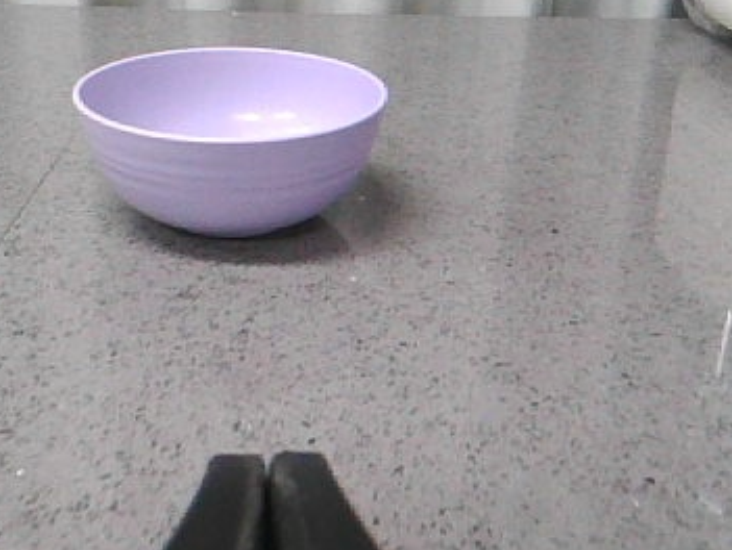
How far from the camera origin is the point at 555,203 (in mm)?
495

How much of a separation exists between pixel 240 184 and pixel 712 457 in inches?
7.46

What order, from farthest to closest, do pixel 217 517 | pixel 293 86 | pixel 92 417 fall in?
pixel 293 86, pixel 92 417, pixel 217 517

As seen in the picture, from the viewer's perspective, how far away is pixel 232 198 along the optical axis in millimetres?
400

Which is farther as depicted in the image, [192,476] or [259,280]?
[259,280]

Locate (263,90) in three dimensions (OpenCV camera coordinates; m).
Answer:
(-0.050, -0.090, 0.500)

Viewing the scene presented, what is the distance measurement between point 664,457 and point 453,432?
0.06m

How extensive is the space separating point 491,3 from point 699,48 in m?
0.18

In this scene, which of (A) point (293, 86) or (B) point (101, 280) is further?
(A) point (293, 86)

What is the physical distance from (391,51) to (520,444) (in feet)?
1.53

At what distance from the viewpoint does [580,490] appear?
304 mm

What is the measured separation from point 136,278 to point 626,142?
0.30m

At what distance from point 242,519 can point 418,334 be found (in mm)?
282

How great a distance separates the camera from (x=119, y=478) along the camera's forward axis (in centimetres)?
29.4

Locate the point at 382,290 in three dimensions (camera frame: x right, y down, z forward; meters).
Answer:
(0.006, 0.006, 0.406)

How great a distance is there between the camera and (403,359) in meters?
0.36

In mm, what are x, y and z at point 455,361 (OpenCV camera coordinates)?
(31, 30, 362)

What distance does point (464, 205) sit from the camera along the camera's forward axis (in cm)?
49.0

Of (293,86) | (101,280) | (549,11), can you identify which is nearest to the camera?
(101,280)

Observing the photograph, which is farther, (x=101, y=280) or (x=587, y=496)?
(x=101, y=280)

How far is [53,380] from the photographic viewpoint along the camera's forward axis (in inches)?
13.27

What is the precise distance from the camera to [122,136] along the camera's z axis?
39.1 cm

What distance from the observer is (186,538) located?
0.09 m
